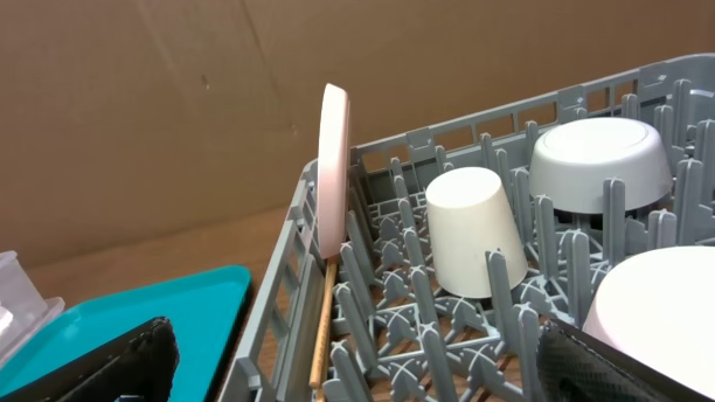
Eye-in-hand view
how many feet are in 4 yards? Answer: 12 feet
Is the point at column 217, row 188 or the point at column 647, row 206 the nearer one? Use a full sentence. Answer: Looking at the point at column 217, row 188 and the point at column 647, row 206, the camera sits closer to the point at column 647, row 206.
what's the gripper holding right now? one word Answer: nothing
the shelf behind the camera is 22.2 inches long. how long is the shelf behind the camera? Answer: 22.2 inches
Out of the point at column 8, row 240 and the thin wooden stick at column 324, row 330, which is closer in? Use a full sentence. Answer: When the point at column 8, row 240 and the thin wooden stick at column 324, row 330 are compared by distance to the camera, the closer is the thin wooden stick at column 324, row 330.
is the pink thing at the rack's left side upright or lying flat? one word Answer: upright
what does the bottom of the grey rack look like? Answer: it's an open lattice with rows of prongs sticking up.
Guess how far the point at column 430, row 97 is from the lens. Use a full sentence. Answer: The distance between the lens and the point at column 430, row 97 is 56.3 cm.
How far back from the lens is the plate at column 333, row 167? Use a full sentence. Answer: The plate at column 333, row 167 lies at roughly 32.1 cm from the camera.
